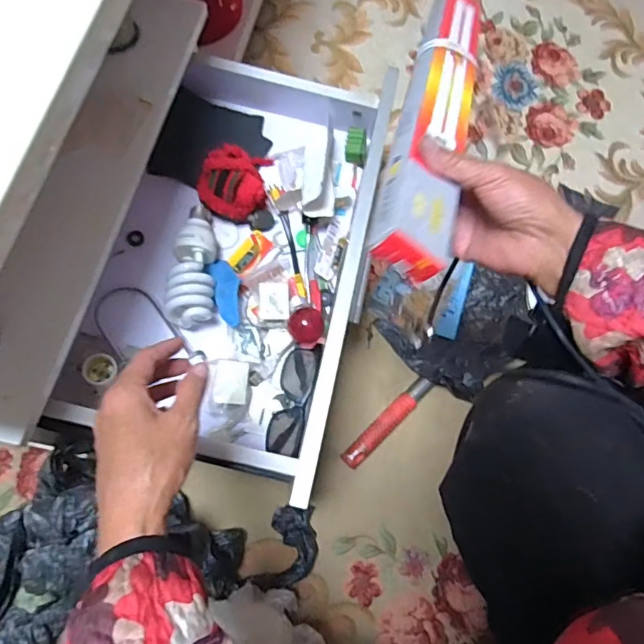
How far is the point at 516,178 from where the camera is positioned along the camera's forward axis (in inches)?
13.63

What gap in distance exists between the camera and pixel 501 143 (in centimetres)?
84.8

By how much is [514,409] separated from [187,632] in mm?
254

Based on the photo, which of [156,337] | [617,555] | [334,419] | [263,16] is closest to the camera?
[617,555]

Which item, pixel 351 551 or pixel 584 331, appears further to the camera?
pixel 351 551

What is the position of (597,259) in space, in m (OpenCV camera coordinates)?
(0.177, -0.040, 0.327)

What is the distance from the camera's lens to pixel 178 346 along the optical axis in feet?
1.352

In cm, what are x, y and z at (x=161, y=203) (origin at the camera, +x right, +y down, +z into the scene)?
(-20.8, -15.3, 65.8)

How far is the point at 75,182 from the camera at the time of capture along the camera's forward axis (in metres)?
0.536

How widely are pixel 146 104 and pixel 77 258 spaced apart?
187 mm

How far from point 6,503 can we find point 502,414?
2.028 ft

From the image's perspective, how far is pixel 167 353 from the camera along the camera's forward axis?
397 mm

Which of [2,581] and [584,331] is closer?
[584,331]

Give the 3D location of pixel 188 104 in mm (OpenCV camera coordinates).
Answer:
(-175, -286, 671)

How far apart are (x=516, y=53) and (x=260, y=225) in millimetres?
610

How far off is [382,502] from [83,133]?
558 millimetres

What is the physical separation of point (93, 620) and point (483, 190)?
34.9 cm

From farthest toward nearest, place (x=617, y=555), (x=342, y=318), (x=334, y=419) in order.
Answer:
(x=334, y=419), (x=342, y=318), (x=617, y=555)

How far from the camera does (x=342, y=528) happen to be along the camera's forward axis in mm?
653

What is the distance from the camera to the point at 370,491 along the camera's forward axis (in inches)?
26.21

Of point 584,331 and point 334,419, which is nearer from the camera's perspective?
point 584,331

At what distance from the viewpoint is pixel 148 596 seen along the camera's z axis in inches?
10.80

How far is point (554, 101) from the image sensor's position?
2.897 feet
